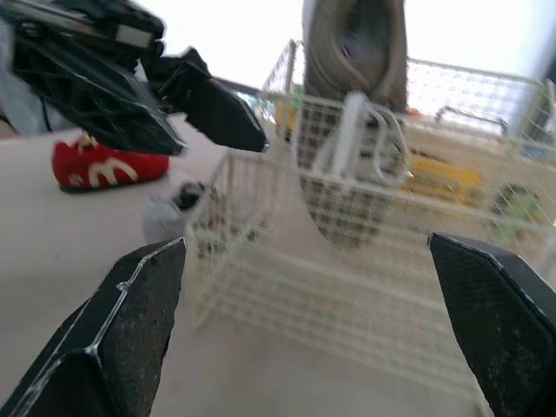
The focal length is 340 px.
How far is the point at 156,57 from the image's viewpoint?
184 millimetres

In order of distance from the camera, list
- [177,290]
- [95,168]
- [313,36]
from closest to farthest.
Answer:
[177,290] → [313,36] → [95,168]

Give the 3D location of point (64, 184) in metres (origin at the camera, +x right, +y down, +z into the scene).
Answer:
(-0.290, -0.035, 0.462)

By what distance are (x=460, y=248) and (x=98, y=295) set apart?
8.2cm

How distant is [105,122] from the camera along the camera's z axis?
130 millimetres

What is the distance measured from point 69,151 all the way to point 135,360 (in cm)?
47.0

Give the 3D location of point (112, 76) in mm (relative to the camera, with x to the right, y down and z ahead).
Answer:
(-60, -49, 123)

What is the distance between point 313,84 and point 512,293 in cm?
23.8

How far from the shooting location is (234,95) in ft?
0.642

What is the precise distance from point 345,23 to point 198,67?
0.415ft

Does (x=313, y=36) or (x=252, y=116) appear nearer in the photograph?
(x=252, y=116)

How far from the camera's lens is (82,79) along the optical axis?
0.123 metres

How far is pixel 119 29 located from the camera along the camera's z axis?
0.155 meters

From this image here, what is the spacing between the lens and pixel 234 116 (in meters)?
0.195

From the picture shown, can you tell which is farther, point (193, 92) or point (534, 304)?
point (193, 92)

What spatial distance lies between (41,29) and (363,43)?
20.3 centimetres

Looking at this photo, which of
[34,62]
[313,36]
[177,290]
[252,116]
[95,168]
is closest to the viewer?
[177,290]

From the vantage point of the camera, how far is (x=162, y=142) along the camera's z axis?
12.3 cm

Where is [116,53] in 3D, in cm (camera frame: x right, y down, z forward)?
(-7.6, -7.5, 16.1)

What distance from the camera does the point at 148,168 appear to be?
0.501m

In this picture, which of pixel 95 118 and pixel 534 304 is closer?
pixel 534 304

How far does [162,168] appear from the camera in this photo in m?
0.515

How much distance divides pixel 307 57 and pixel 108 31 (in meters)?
0.158
